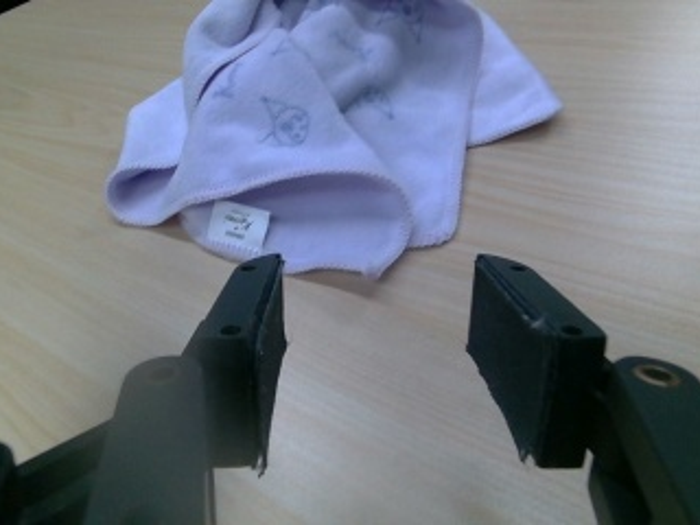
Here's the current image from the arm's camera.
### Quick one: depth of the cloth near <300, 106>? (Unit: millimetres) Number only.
226

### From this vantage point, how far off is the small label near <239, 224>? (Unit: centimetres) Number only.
22.1

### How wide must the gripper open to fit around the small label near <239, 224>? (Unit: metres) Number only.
0.018

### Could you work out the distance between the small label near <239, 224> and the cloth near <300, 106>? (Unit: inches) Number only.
2.5

